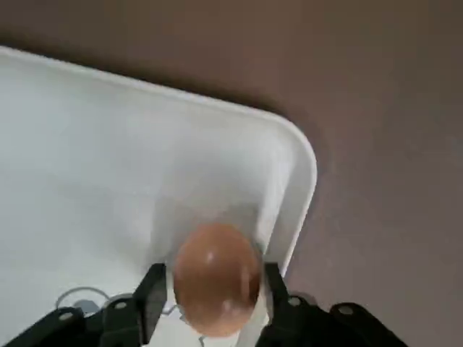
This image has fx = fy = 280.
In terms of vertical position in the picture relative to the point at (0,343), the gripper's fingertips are further up.
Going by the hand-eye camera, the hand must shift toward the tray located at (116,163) up.
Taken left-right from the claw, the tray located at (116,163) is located 5 cm to the left.
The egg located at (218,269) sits 13 cm from the camera.
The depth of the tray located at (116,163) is 14 cm.
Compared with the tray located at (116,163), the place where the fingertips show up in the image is lower.
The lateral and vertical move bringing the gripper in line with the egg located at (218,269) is 0 cm to the right and 1 cm up.
